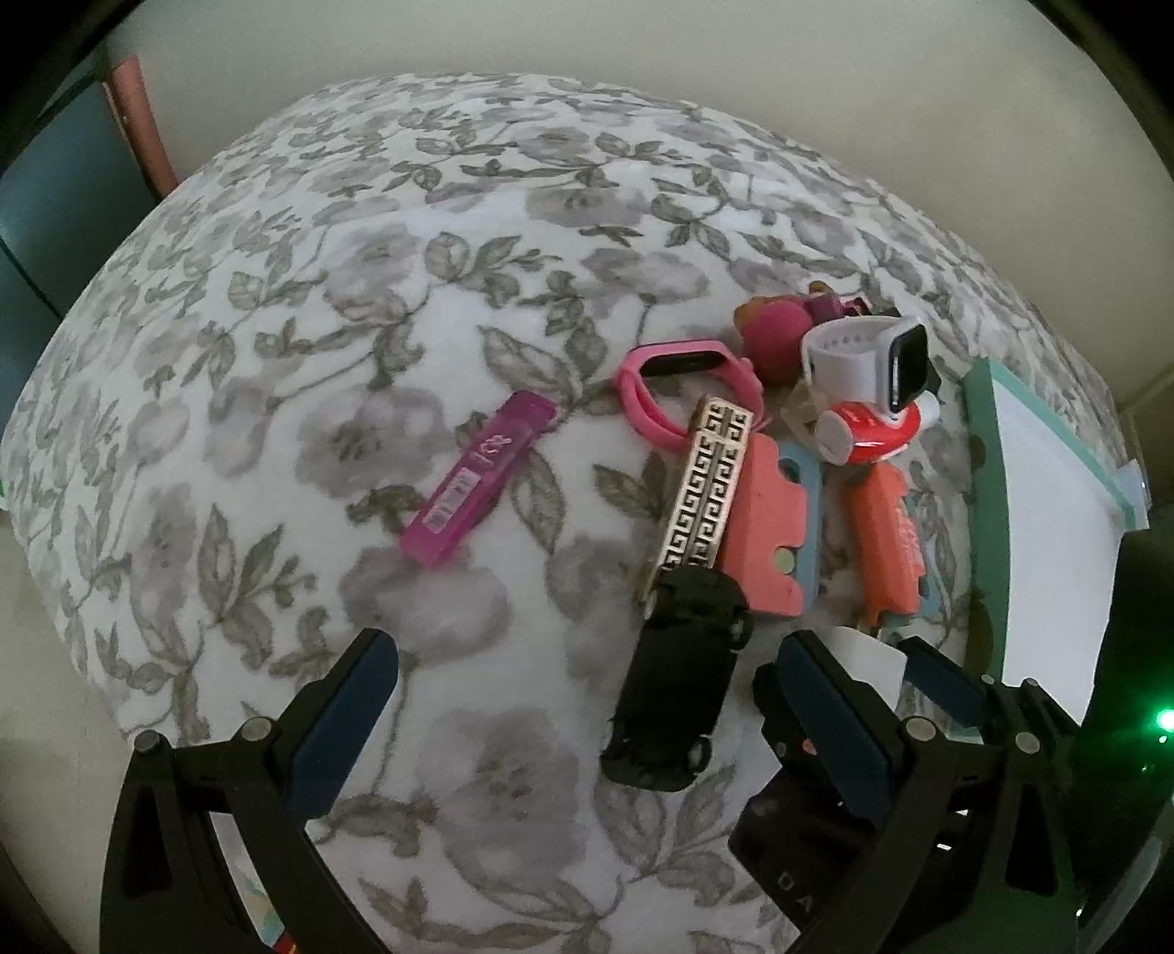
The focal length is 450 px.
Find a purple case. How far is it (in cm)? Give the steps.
Position in the image: (477, 488)
Edges: (457, 461), (500, 494)
Size in pixels = sqrt((500 - 457)**2 + (494 - 461)**2) = 54 px
Real size ~ 2.1 cm
Distance from the camera = focal length * real size / size in pixels = 450 * 2.1 / 54 = 17.5 cm
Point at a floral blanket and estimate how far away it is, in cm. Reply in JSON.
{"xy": [308, 308], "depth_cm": 19.9}
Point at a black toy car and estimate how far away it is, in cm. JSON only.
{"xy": [675, 682], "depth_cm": 12.7}
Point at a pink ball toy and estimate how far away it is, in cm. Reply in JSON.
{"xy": [770, 330], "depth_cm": 17.4}
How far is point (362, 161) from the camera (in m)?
0.26
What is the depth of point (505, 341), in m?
0.20
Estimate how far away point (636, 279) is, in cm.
21.5
